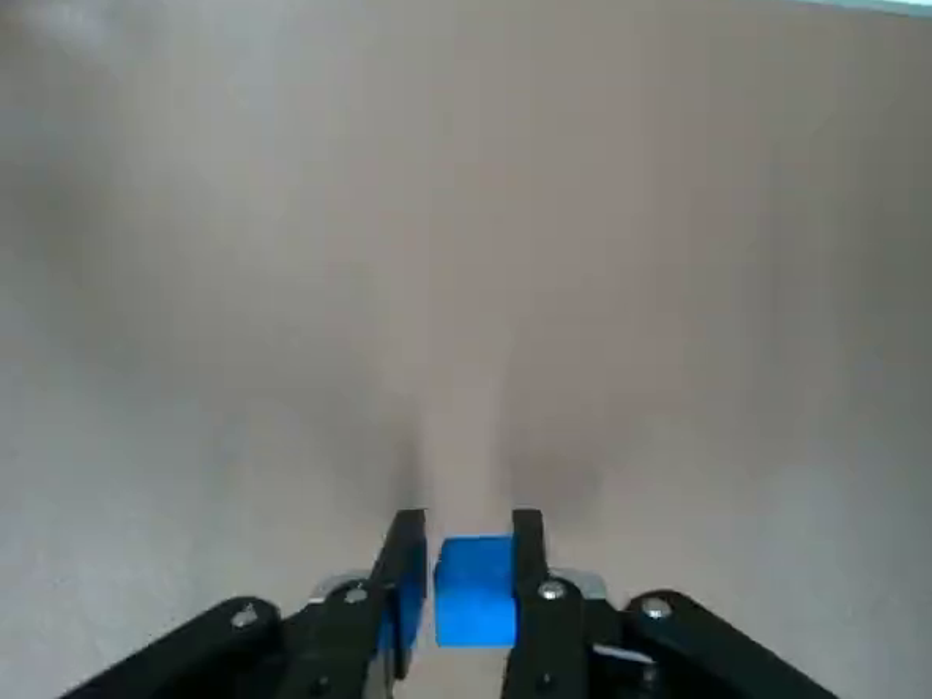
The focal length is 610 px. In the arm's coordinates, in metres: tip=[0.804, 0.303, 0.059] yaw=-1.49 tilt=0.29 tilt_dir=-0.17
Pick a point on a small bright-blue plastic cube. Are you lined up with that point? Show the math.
Small bright-blue plastic cube: at (473, 587)
Spot straight below the gripper: (473, 536)
Gap right in the image ~ 0.000 m
Gap up in the image ~ -0.009 m
Image right, in the arm's axes = (cos(yaw), sin(yaw)) = (cos(-1.49), sin(-1.49)) = (0.081, -0.997)
Image up, in the arm's axes = (-sin(yaw), cos(yaw)) = (0.997, 0.081)
Move = gap right * image right + gap up * image up = 0.000 * (0.081, -0.997) + (-0.009) * (0.997, 0.081) = (-0.009, -0.001) m
New position = tip + move = (0.804, 0.303) + (-0.009, -0.001) = (0.795, 0.302) m
Length of the move = sqrt((-0.009)**2 + (-0.001)**2) = 0.009 m
Lined up (within 0.02 m)? 0.009 < 0.02, so yes
